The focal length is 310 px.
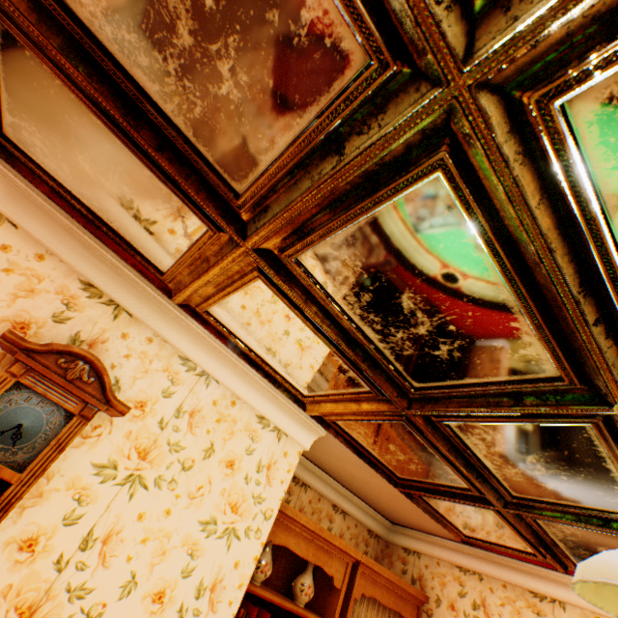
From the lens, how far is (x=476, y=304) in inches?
48.5

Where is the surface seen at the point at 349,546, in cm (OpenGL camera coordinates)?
(41, -244, -319)

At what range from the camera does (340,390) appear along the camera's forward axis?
7.30 feet

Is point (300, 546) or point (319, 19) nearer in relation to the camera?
point (319, 19)

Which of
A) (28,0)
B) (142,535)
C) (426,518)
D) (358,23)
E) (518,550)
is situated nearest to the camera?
(358,23)

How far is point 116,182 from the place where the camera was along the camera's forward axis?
1564 millimetres

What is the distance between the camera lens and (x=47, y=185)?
1798 mm

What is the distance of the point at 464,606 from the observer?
356cm

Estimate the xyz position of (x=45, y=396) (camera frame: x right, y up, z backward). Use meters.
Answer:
(-1.31, -0.44, -1.54)

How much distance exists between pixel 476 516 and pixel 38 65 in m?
4.37

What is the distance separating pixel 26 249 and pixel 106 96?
4.20ft

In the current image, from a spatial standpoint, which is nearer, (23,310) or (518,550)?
(23,310)

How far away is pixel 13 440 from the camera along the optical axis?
1.43m

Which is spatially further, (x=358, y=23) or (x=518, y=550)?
(x=518, y=550)

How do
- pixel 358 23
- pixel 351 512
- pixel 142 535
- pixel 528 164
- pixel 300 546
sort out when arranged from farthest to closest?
pixel 351 512 > pixel 300 546 > pixel 142 535 > pixel 528 164 > pixel 358 23

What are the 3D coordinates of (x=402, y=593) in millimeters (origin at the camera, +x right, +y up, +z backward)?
(1078, -3291, -3576)

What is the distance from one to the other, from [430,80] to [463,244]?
1.70ft

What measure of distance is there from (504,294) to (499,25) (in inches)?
31.8

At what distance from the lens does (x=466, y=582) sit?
12.1 feet

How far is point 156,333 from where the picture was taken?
2252 mm

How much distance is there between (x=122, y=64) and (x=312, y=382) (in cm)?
200

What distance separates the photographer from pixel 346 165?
0.98 m

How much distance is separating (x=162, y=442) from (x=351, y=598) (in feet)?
8.74
